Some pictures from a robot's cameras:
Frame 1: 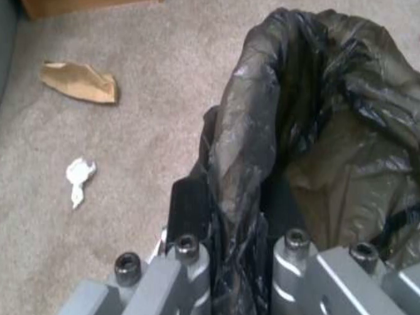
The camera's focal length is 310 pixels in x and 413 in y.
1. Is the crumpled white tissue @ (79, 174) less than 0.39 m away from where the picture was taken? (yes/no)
no
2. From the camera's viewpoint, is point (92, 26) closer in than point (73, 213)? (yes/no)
no
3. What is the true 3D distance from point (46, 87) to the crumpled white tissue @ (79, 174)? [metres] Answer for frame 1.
about 0.251 m
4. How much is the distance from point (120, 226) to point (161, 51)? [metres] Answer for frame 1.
about 0.353 m
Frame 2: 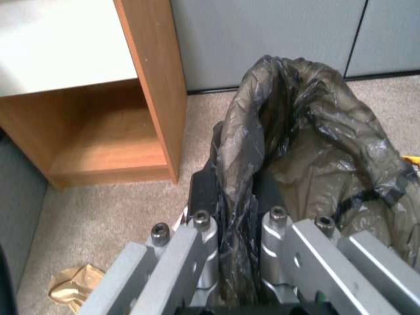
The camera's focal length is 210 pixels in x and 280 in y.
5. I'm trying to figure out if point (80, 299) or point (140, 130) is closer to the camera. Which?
point (80, 299)
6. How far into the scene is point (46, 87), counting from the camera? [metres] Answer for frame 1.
about 0.734 m
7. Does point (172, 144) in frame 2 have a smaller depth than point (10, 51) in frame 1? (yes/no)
yes
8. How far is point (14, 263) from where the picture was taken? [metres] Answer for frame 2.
about 0.530 m
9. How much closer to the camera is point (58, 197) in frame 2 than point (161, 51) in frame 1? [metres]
0.117 m
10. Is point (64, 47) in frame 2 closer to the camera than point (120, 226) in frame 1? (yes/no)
yes
